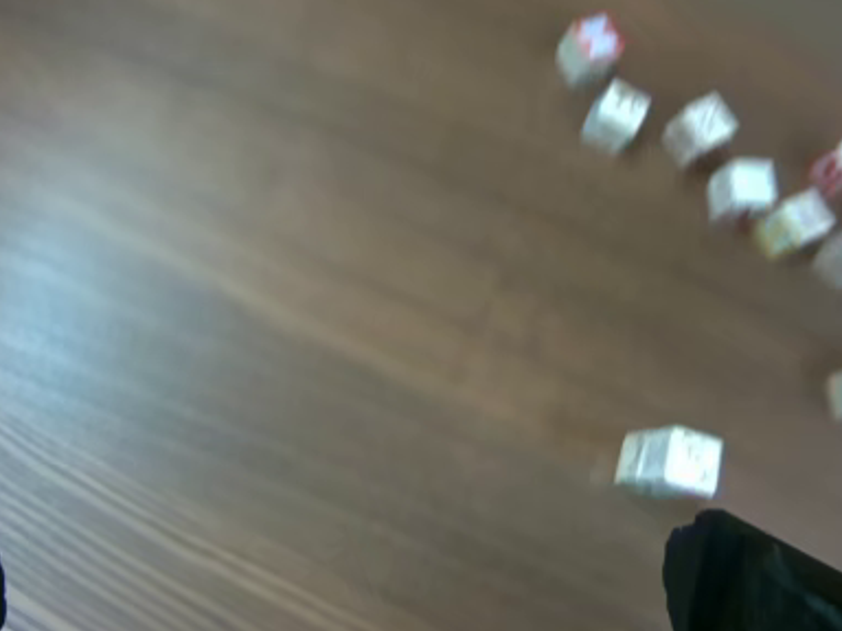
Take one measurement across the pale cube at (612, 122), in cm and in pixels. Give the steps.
Actual size: about 4.4 cm
Endpoints: (601, 147), (630, 88)
Size in the image = sqrt((630 - 601)^2 + (147 - 88)^2) = 66 px
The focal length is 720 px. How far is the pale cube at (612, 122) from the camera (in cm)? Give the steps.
Distance from the camera = focal length * actual size / size in the image = 720 * 4.4 / 66 = 48.0 cm
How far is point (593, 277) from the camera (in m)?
0.490
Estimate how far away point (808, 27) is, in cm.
58.0
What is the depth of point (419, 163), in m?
0.501
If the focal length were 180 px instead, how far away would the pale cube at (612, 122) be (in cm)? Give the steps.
Distance from the camera = focal length * actual size / size in the image = 180 * 4.4 / 66 = 12.0 cm
